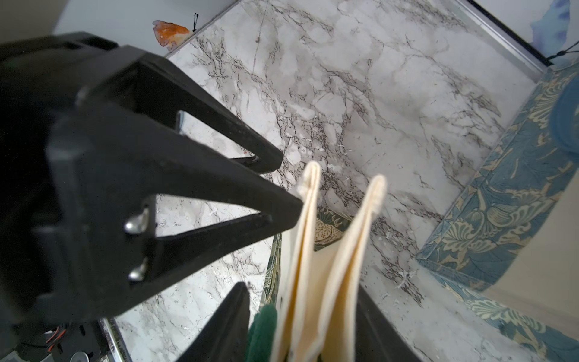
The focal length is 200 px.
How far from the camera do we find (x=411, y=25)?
0.336 meters

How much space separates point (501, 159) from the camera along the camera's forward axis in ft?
0.917

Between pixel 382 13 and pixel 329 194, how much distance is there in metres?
0.305

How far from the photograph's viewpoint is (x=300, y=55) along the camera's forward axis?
1.135ft

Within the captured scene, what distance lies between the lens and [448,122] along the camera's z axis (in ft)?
0.992

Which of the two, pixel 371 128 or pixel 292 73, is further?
pixel 292 73

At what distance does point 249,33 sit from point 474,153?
0.405 m

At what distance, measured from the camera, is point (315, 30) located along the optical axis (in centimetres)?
35.1

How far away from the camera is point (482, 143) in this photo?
0.959 feet

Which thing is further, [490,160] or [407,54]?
[407,54]

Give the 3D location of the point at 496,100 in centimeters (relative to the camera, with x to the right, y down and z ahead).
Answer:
(30.6, -11.1, 30.1)

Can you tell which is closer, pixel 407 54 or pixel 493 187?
pixel 493 187

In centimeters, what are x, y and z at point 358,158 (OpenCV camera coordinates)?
(10.2, -3.0, 30.6)

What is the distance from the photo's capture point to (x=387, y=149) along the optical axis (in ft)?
0.999

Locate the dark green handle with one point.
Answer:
(263, 328)

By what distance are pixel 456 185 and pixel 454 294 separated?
0.135 m

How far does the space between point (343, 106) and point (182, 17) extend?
0.366m

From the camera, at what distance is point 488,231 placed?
237 millimetres
